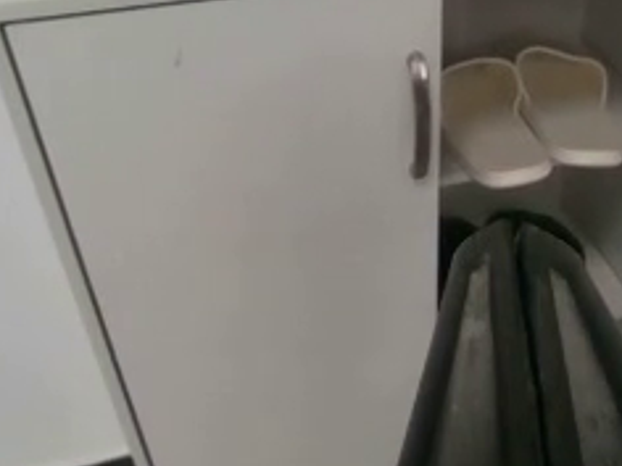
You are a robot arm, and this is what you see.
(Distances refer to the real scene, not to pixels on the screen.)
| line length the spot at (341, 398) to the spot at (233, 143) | 275mm |
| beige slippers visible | yes |
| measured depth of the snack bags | not visible |
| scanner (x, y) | scanner not visible |
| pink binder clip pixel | not in the image |
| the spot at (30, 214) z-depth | 897mm |
